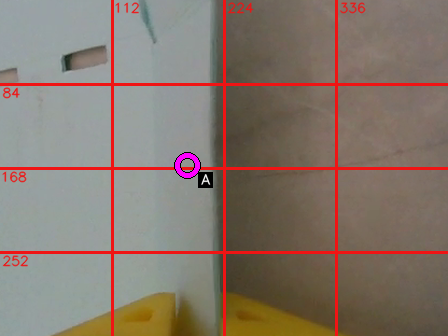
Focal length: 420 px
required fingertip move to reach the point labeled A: left: 0.002 metres; up: 0.025 metres; forward: 0.023 metres
